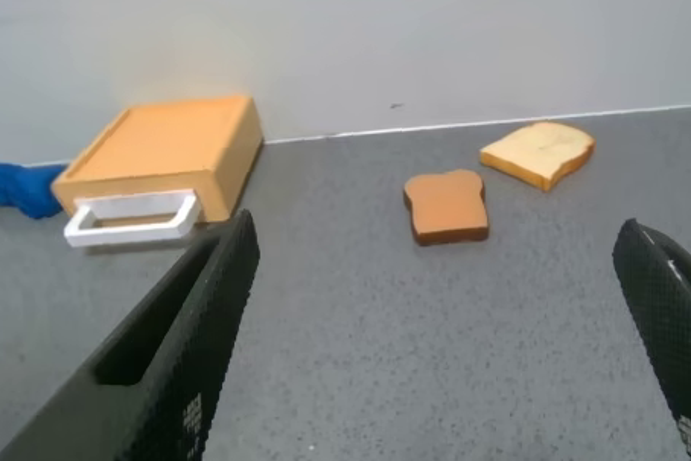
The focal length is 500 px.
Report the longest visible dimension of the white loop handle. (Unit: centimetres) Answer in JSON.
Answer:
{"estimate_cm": 15.2}
